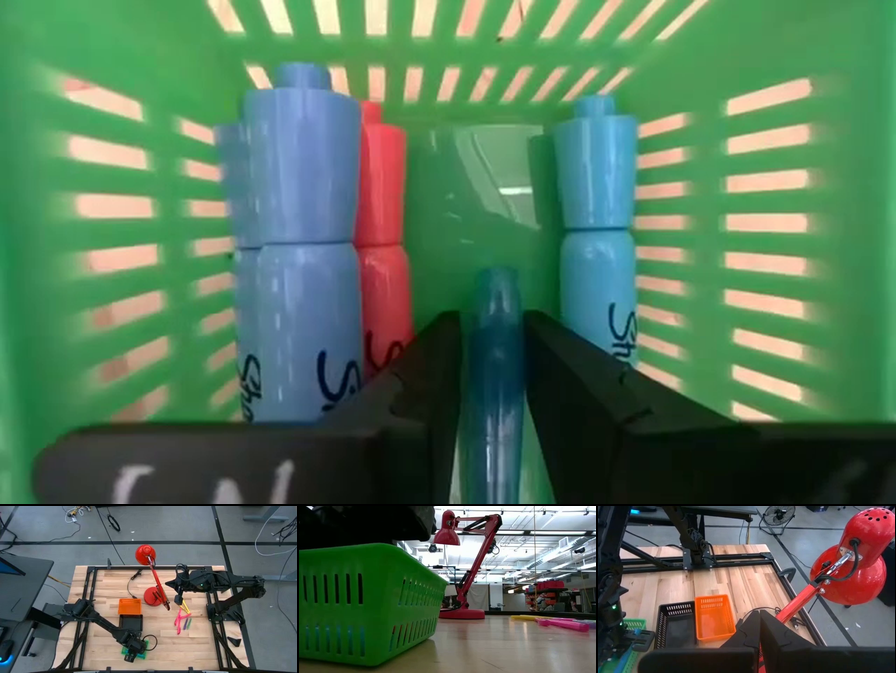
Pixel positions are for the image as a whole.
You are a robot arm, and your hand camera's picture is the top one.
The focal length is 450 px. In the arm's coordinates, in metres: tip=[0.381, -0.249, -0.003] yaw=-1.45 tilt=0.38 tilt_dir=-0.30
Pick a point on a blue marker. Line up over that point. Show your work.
Blue marker: pixel (495, 350)
Going straight down, the gripper lands at: (493, 334)
Error right in the image ≈ -0.002 m
Error up in the image ≈ -0.002 m
Image right, in the arm's axes = (cos(yaw), sin(yaw)) = (cos(-1.45), sin(-1.45)) = (0.121, -0.993)
Image up, in the arm's axes = (-sin(yaw), cos(yaw)) = (0.993, 0.121)
Move = error right × image right + error up × image up = -0.002 × (0.121, -0.993) + (-0.002) × (0.993, 0.121) = (-0.002, 0.002) m
New position = tip + move = (0.381, -0.249) + (-0.002, 0.002) = (0.379, -0.247) m
Distance to move = √((-0.002)² + 0.002²) = 0.003 m
Already lined up (within 0.02 m)? 0.003 < 0.02, so yes
